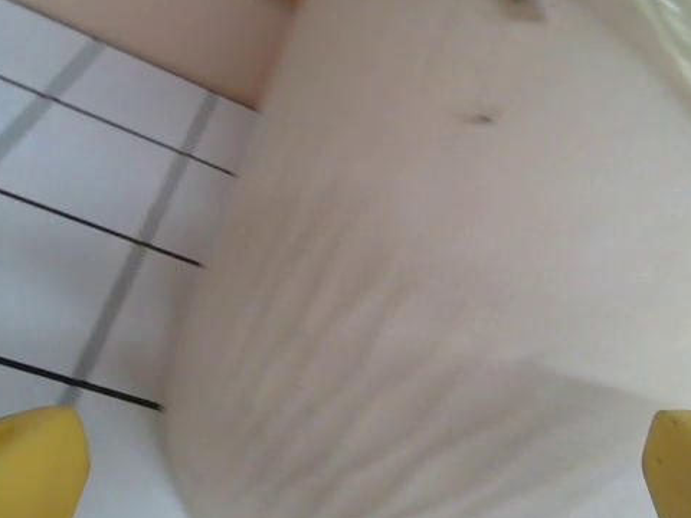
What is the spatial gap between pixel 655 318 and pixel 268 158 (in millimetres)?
113

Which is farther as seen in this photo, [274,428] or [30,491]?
[274,428]

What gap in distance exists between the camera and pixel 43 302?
11.66 inches

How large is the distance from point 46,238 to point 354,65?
0.853ft

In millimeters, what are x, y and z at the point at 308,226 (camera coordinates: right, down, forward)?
(-10, -9, 155)

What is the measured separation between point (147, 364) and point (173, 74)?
28.9cm

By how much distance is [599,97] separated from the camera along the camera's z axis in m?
0.09

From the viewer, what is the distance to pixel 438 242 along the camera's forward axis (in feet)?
0.39

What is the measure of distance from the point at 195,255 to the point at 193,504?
156 millimetres

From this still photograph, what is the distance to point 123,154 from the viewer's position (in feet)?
1.29

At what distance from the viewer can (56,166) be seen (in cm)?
35.9

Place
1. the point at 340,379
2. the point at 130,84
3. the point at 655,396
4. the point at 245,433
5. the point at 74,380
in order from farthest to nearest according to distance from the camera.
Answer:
1. the point at 130,84
2. the point at 74,380
3. the point at 245,433
4. the point at 340,379
5. the point at 655,396

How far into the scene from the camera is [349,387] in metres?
0.15

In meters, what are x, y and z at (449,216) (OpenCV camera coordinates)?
(0.021, -0.009, 0.116)

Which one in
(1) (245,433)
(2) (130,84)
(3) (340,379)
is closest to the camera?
(3) (340,379)

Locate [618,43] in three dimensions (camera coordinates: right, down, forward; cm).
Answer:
(4.2, -3.3, 8.4)

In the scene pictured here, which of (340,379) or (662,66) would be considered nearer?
(662,66)

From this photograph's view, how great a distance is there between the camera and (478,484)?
0.14 meters

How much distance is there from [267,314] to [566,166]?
111mm

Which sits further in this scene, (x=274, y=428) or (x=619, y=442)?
(x=274, y=428)

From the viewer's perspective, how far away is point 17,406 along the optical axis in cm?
25.8

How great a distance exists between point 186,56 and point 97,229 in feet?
0.68

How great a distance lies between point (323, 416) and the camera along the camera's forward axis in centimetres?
16.3
